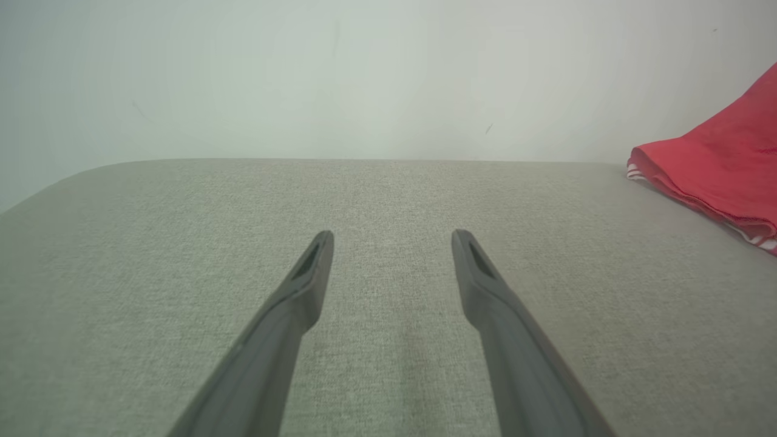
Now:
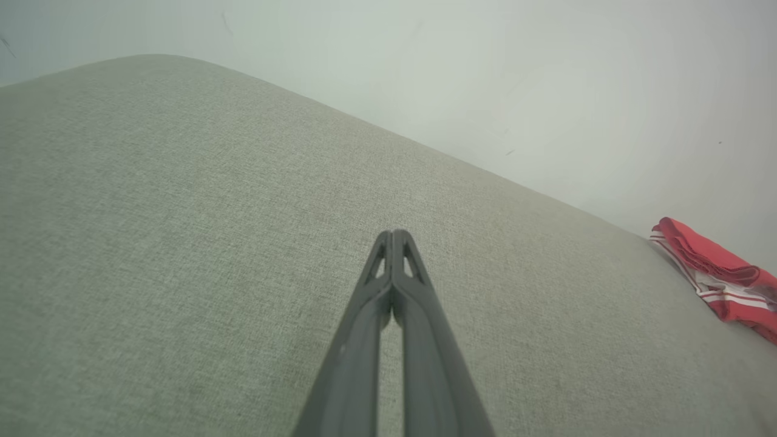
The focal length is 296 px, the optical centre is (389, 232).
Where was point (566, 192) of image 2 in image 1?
[564, 145]
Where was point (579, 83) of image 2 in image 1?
[533, 26]
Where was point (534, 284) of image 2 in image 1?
[572, 307]
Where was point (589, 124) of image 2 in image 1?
[562, 64]
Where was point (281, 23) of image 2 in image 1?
[194, 90]
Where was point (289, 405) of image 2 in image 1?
out of view
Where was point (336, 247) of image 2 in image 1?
hidden
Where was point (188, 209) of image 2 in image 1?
[74, 398]
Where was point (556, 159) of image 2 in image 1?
[540, 116]
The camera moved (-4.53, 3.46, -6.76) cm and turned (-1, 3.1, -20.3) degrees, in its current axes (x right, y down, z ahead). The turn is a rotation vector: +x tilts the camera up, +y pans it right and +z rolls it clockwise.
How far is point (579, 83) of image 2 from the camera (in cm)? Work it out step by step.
In image 1: (533, 26)
Lens distortion: small
Without the rotation = (533, 26) rotated by (1, -3.1, 20.3) degrees = (577, 84)
Disparity in x = 577 - 579 = -2 px, too small to triangulate
Depth by eye: about 53.7 cm
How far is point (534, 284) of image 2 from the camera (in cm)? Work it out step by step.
In image 1: (572, 307)
Lens distortion: small
Without the rotation = (572, 307) rotated by (1, -3.1, 20.3) degrees = (515, 354)
Disparity in y = 354 - 284 = 70 px
Pixels from centre = 354 - 232 = 122 px
Depth = (focal length * move down - pixels from centre * move ahead) / disparity = (296 * 3.46 - 122 * (-6.76)) / 70 = (1024.16 - (-824.72)) / 70 = 1848.88 / 70 = 26.4 cm
